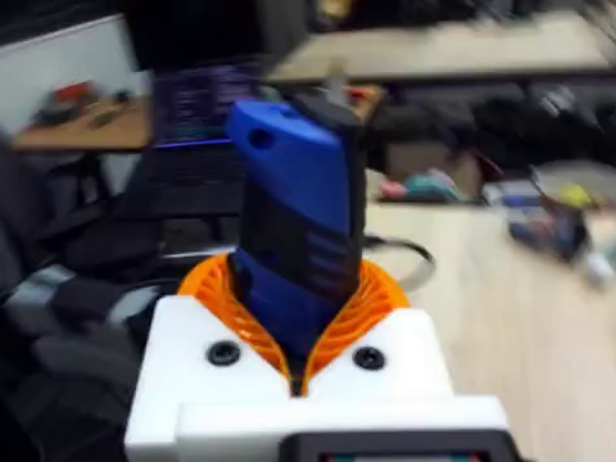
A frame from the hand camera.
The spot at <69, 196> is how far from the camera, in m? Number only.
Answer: 2.17
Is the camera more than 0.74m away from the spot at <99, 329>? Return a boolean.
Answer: false
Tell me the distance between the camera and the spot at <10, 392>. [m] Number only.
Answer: 1.79
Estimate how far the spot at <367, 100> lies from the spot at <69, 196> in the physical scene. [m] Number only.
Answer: 1.45
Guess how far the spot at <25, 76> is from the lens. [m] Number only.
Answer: 2.13
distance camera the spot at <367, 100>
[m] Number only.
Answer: 1.77
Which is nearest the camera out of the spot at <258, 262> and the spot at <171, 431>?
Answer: spot at <171, 431>
